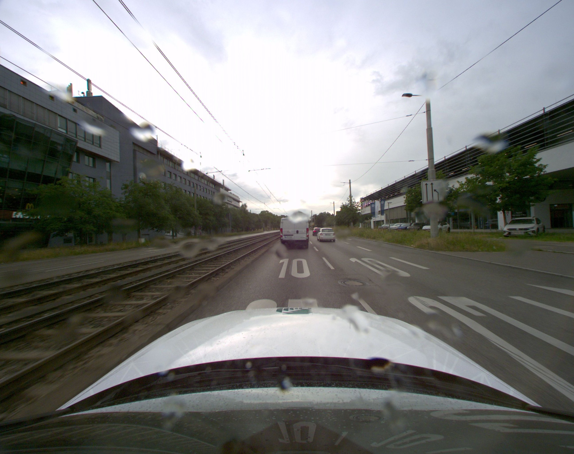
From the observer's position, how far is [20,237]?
28.6 m

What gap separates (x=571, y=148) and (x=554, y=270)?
25.2 metres

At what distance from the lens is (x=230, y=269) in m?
7.89

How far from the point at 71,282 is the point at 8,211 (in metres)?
28.6

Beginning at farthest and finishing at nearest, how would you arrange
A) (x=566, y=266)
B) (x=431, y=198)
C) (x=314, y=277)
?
(x=431, y=198), (x=566, y=266), (x=314, y=277)

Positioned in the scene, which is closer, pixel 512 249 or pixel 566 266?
pixel 566 266

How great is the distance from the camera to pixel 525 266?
7.66m

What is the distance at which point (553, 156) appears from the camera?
73.5ft

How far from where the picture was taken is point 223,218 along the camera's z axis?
57402 millimetres

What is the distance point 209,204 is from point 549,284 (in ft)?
165

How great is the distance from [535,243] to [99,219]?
116 ft

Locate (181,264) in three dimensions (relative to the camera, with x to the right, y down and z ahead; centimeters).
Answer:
(-469, 163, 921)

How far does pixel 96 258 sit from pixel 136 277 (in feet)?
42.1

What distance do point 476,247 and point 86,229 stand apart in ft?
105

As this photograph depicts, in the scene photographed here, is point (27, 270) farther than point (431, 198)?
No

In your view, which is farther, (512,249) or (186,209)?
(186,209)

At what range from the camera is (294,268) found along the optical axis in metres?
7.90

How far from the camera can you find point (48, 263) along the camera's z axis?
1382cm

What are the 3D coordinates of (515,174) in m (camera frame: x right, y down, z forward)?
(18.40, -4.17, 17.63)

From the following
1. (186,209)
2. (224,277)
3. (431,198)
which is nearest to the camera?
(224,277)

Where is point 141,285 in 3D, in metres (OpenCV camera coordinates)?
(-4.11, 1.63, 5.90)

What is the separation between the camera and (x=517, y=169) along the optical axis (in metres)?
17.9

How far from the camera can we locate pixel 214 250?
1533cm
